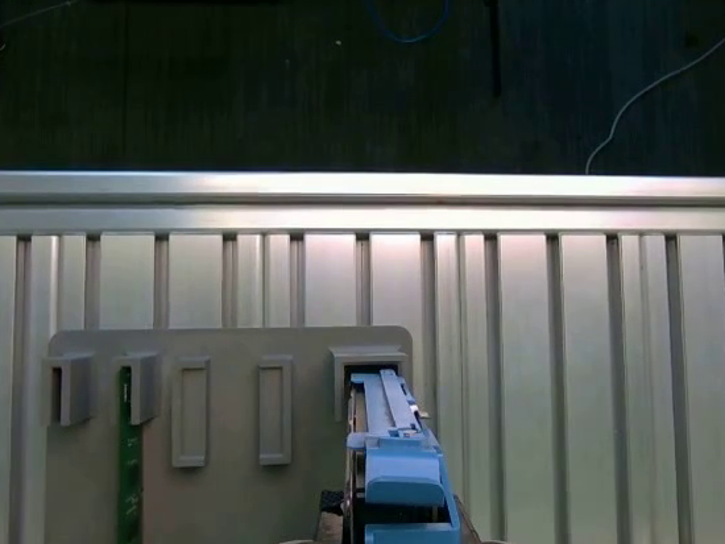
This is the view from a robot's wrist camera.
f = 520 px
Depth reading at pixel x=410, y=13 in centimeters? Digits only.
116.1

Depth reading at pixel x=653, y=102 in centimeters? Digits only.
119.8

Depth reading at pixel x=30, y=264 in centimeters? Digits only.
30.3

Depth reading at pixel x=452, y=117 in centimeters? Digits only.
114.6

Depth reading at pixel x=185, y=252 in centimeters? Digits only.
31.0

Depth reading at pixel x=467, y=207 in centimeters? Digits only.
32.7

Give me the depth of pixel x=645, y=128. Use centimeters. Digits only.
118.9

